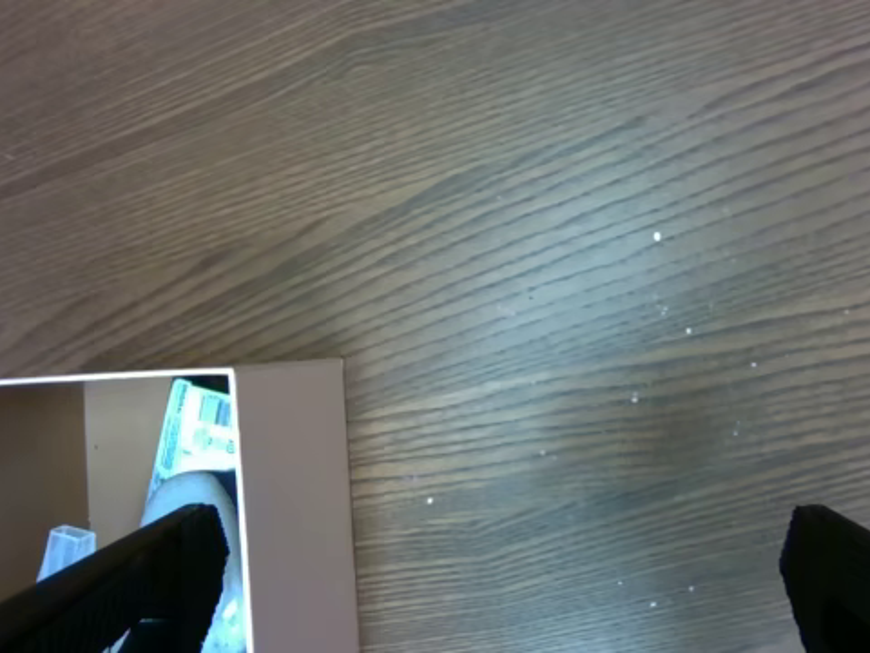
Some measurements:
* **fingertip plane to the box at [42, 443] (inches):** 9
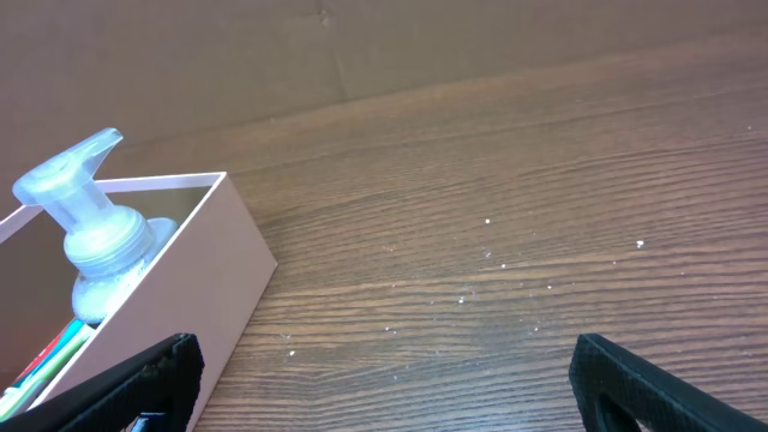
* **fingertip plane to the box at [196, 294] (inches):** 6
